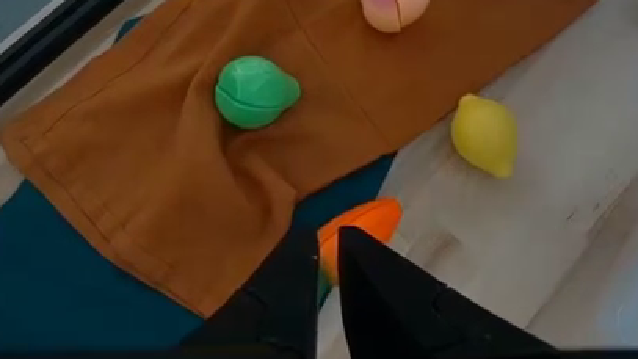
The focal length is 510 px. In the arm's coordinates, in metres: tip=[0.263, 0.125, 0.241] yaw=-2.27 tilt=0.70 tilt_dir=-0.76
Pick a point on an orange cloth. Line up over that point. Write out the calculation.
Orange cloth: at (326, 44)
Spot straight below the gripper: (281, 319)
Offset right in the picture ≈ 0.035 m
Offset up in the picture ≈ 0.203 m
Picture right, in the arm's axes = (cos(yaw), sin(yaw)) = (cos(-2.27), sin(-2.27)) = (-0.644, -0.765)
Picture up, in the arm's axes = (-sin(yaw), cos(yaw)) = (0.765, -0.644)
Move = offset right × picture right + offset up × picture up = 0.035 × (-0.644, -0.765) + 0.203 × (0.765, -0.644) = (0.133, -0.158) m
Target = tip + move = (0.263, 0.125) + (0.133, -0.158) = (0.396, -0.033) m
Distance to move = √(0.133² + (-0.158)²) = 0.207 m
Lined up before the move (within 0.02 m)? 0.207 ≥ 0.02, so no
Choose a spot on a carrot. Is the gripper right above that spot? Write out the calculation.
Carrot: at (378, 215)
Spot straight below the gripper: (281, 319)
Offset right in the picture ≈ 0.062 m
Offset up in the picture ≈ 0.064 m
Picture right, in the arm's axes = (cos(yaw), sin(yaw)) = (cos(-2.27), sin(-2.27)) = (-0.644, -0.765)
Picture up, in the arm's axes = (-sin(yaw), cos(yaw)) = (0.765, -0.644)
Move = offset right × picture right + offset up × picture up = 0.062 × (-0.644, -0.765) + 0.064 × (0.765, -0.644) = (0.009, -0.089) m
Target = tip + move = (0.263, 0.125) + (0.009, -0.089) = (0.272, 0.036) m
Distance to move = √(0.009² + (-0.089)²) = 0.089 m
Lined up (within 0.02 m)? 0.089 ≥ 0.02, so no
